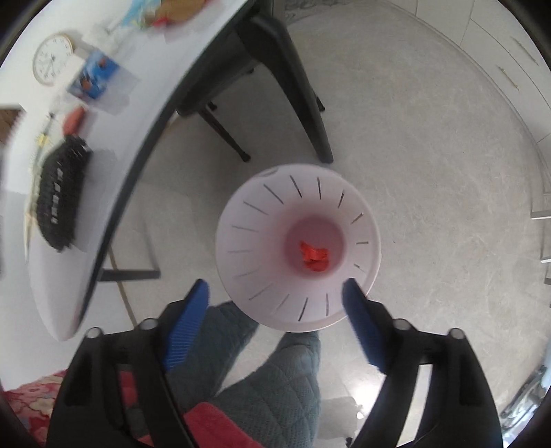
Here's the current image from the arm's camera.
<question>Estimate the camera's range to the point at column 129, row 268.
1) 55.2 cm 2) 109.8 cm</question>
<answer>2</answer>
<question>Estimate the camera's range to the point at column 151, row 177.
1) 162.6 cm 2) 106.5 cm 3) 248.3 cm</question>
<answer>2</answer>
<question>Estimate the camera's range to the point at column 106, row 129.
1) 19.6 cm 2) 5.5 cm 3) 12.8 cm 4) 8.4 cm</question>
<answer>3</answer>
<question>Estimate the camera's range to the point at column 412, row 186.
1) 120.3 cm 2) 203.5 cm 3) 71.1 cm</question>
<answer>3</answer>
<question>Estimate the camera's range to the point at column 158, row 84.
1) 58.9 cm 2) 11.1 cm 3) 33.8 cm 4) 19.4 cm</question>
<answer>2</answer>
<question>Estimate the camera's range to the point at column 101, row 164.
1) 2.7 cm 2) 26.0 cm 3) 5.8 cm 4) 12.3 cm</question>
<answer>4</answer>
